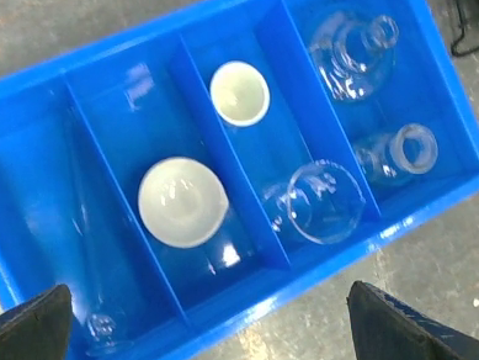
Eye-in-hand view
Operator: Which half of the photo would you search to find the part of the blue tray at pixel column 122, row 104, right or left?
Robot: Left.
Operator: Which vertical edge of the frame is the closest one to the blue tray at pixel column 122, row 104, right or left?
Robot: Left.
